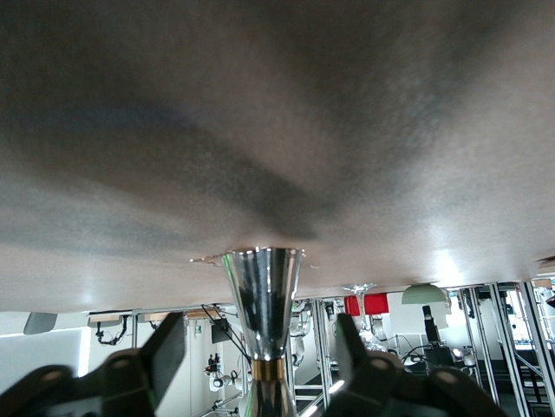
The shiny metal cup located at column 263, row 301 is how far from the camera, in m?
about 0.150 m

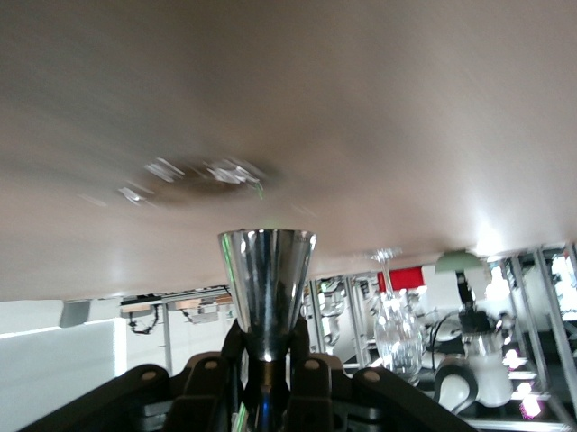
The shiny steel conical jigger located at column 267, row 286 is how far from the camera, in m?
about 0.127 m

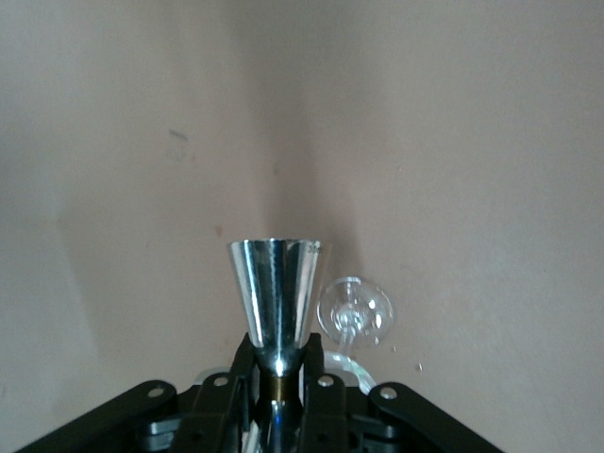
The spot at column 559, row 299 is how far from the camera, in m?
about 0.287 m

